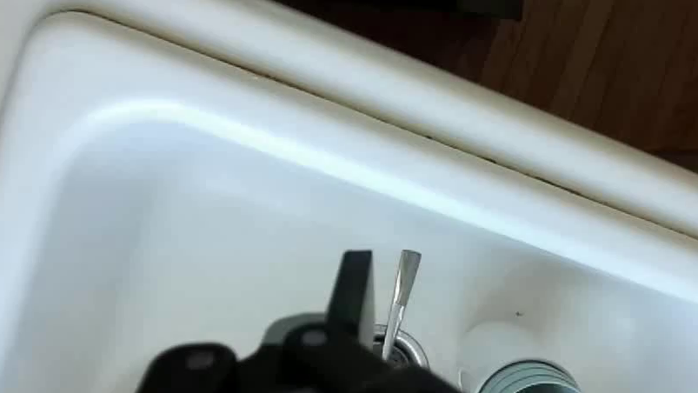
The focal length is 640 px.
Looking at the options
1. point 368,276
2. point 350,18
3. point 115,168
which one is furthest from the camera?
point 350,18

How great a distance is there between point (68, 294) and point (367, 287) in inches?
17.01

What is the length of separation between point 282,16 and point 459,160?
14.5cm

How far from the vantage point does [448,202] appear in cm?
41.2

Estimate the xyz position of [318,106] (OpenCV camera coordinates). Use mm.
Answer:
(-18, -56, 400)

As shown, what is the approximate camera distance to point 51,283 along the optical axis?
46.6cm

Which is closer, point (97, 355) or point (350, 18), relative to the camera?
point (97, 355)

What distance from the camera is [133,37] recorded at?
394mm

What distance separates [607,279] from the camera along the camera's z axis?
23.42 inches

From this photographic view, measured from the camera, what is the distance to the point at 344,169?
406mm

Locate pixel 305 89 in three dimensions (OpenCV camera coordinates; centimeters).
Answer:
(-2.7, -6.8, 41.0)

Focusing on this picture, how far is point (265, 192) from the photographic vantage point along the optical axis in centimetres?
57.7

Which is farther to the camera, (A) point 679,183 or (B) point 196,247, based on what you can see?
(B) point 196,247

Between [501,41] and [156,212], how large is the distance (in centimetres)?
94.8

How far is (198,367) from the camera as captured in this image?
10.8cm

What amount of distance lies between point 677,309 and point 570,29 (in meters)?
0.91

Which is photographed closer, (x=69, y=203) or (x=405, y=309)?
(x=69, y=203)

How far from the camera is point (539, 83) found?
132.6 cm

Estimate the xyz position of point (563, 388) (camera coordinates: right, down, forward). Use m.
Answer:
(0.158, 0.142, 0.455)

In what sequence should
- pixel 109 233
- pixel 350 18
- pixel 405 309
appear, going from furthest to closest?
pixel 350 18
pixel 405 309
pixel 109 233

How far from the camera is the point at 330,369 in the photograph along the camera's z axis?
0.353 feet

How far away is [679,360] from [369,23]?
914 mm

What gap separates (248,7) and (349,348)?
33.4 centimetres
